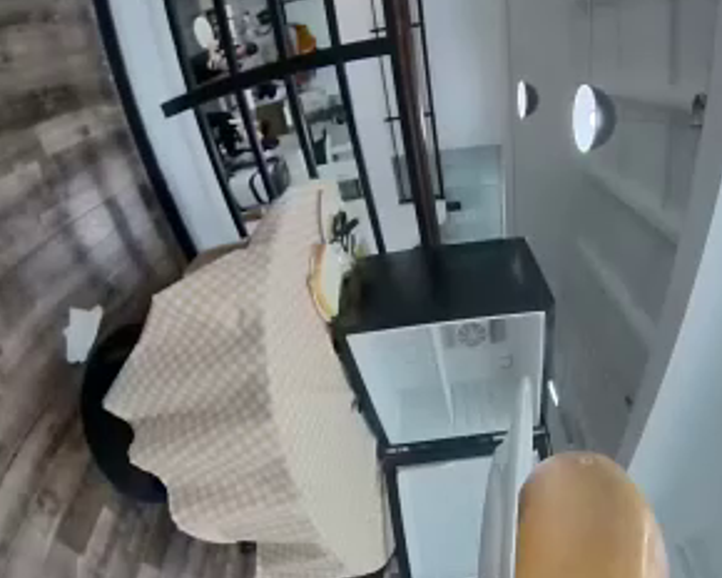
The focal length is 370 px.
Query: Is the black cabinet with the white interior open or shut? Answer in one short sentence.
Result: It is open.
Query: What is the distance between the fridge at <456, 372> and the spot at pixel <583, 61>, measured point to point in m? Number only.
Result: 4.48
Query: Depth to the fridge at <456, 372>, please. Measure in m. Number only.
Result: 1.10
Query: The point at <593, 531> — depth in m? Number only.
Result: 0.09
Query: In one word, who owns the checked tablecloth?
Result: Unknown
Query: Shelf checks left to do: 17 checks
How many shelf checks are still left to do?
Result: 17 checks
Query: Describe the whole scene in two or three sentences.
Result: The view is turned on its side and shows a room with a wood-look floor and a table draped in a checked cloth. A black appliance with a white interior stands by the table, and a black-framed glass partition is behind it. A rounded tan object is close to the camera at the edge of the view.
